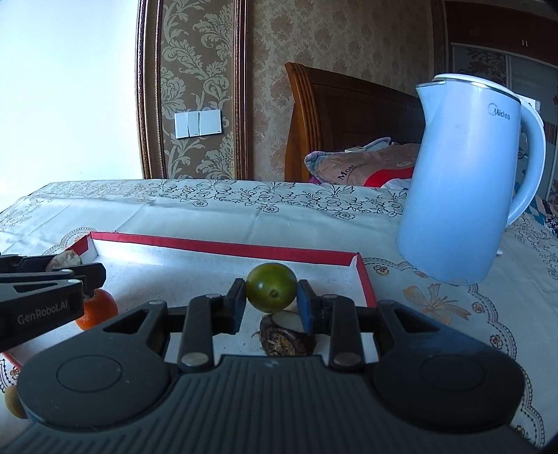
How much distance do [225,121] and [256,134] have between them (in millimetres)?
193

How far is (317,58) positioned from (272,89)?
1.117 ft

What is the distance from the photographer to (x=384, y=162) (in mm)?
1067

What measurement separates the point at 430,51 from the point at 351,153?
75.97 inches

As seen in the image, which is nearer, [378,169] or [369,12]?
[378,169]

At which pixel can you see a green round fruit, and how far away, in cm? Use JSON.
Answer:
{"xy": [271, 287], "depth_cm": 13.7}

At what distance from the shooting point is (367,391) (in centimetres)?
4.4

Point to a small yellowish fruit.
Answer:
(12, 402)

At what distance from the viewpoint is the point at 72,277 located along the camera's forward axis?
118 mm

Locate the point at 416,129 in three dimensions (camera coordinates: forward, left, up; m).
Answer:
(1.796, -1.194, 0.749)

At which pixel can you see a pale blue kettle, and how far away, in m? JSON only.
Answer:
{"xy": [460, 189], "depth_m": 0.222}

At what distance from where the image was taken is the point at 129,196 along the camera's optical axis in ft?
1.562

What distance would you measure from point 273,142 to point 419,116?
1.481m

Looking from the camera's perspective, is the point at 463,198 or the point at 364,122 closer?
the point at 463,198

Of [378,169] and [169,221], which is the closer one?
[169,221]

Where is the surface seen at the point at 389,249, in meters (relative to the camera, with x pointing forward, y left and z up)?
(0.313, -0.153, -0.038)

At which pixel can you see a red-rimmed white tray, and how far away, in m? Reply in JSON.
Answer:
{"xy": [223, 244], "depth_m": 0.260}

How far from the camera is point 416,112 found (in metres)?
1.763

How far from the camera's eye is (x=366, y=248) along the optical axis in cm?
31.6

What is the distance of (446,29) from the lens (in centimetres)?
207.6

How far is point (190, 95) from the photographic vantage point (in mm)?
802
